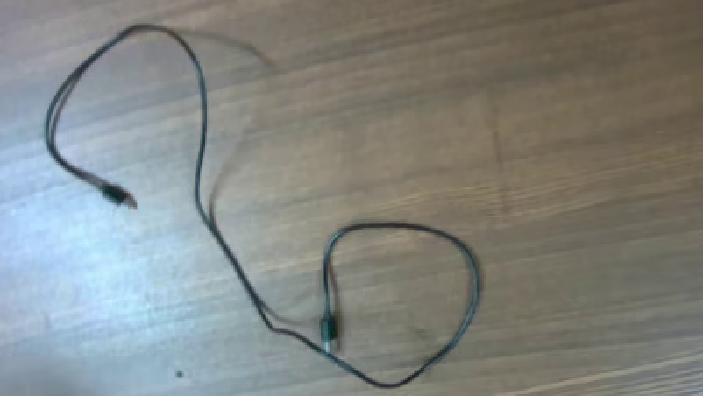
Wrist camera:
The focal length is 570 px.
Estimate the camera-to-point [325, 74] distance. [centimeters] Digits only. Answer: 44.2
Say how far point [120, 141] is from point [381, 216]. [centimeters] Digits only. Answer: 21.8
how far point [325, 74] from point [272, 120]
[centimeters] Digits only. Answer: 5.3
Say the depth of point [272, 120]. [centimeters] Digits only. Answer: 44.9
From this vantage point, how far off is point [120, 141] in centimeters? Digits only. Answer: 47.3
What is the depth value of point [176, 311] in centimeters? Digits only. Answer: 45.5
